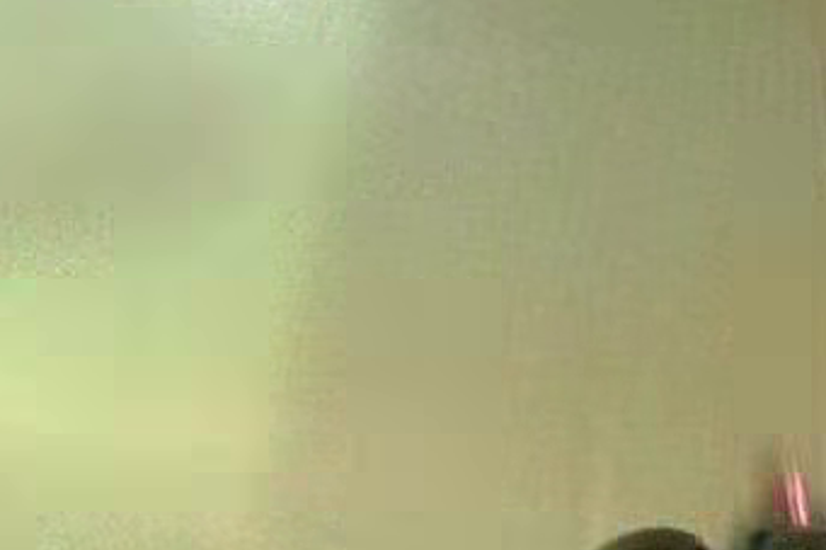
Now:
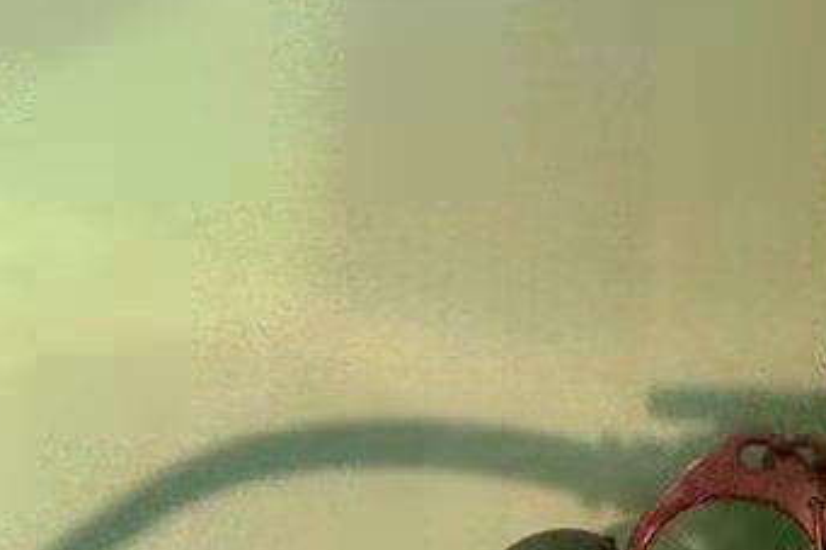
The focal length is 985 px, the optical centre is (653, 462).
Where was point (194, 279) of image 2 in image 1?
[162, 443]
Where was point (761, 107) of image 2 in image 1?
[701, 382]
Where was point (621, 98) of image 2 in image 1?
[582, 350]
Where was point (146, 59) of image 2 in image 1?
[153, 228]
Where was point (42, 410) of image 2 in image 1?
out of view
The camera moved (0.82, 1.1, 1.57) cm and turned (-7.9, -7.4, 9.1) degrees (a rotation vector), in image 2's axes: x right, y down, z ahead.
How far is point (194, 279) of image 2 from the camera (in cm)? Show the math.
In image 1: (162, 443)
Lens distortion: small
Without the rotation = (162, 443) rotated by (7.9, 7.4, -9.1) degrees = (301, 376)
Disparity in x = 301 - 194 = 107 px
Pixels from centre = 301 - 653 = -352 px
Depth = (focal length × move right - pixels from centre × move ahead) / disparity = (985 × 0.82 - (-352) × 1.57) / 107 = (807.7 - (-552.64)) / 107 = 1360.34 / 107 = 12.7 cm
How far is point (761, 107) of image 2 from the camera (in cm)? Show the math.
In image 1: (701, 382)
Lens distortion: small
Without the rotation = (701, 382) rotated by (7.9, 7.4, -9.1) degrees = (807, 224)
Disparity in y = 224 - 107 = 117 px
Pixels from centre = 224 - 462 = -238 px
Depth = (focal length × move down - pixels from centre × move ahead) / disparity = (985 × 1.1 - (-238) × 1.57) / 117 = (1083.5 - (-373.66)) / 117 = 1457.16 / 117 = 12.5 cm
